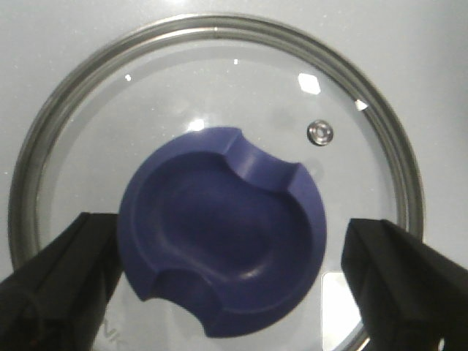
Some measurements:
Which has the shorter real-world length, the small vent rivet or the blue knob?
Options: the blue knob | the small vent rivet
the small vent rivet
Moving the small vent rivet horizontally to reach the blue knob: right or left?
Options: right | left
left
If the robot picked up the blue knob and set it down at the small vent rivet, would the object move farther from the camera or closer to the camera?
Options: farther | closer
farther
